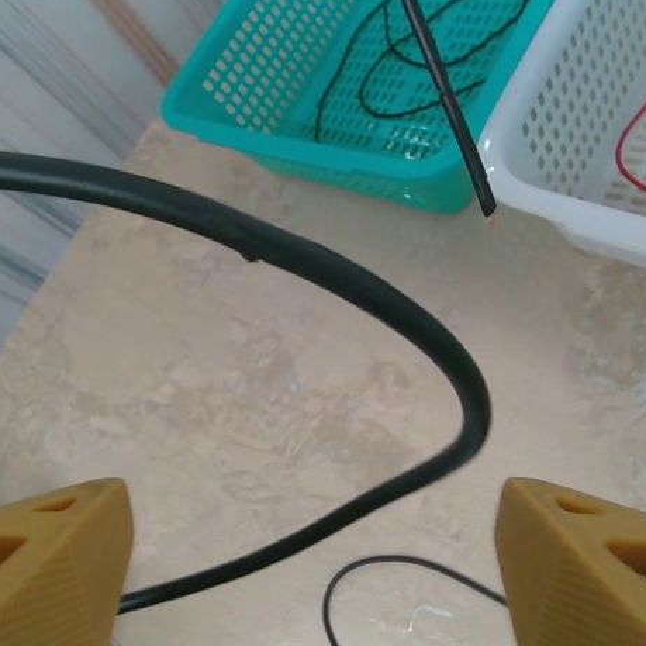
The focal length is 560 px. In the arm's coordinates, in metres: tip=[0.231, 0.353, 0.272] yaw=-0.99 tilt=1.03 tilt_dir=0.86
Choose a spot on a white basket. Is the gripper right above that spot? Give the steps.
White basket: at (600, 55)
Spot straight below the gripper: (515, 573)
Offset right in the picture ≈ 0.106 m
Offset up in the picture ≈ 0.281 m
Picture right, in the arm's axes = (cos(yaw), sin(yaw)) = (cos(-0.99), sin(-0.99)) = (0.549, -0.836)
Picture up, in the arm's axes = (-sin(yaw), cos(yaw)) = (0.836, 0.549)
Move = offset right × picture right + offset up × picture up = 0.106 × (0.549, -0.836) + 0.281 × (0.836, 0.549) = (0.293, 0.066) m
Target = tip + move = (0.231, 0.353) + (0.293, 0.066) = (0.524, 0.419) m
Length of the move = √(0.293² + 0.066²) = 0.300 m
Lined up (within 0.02 m)? 0.300 ≥ 0.02, so no
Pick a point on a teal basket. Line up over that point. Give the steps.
Teal basket: at (247, 93)
Spot straight below the gripper: (515, 573)
Offset right in the picture ≈ -0.152 m
Offset up in the picture ≈ 0.374 m
Picture right, in the arm's axes = (cos(yaw), sin(yaw)) = (cos(-0.99), sin(-0.99)) = (0.549, -0.836)
Picture up, in the arm's axes = (-sin(yaw), cos(yaw)) = (0.836, 0.549)
Move = offset right × picture right + offset up × picture up = -0.152 × (0.549, -0.836) + 0.374 × (0.836, 0.549) = (0.229, 0.332) m
Target = tip + move = (0.231, 0.353) + (0.229, 0.332) = (0.460, 0.685) m
Length of the move = √(0.229² + 0.332²) = 0.403 m
Lined up to begin with (within 0.02 m)? 0.403 ≥ 0.02, so no
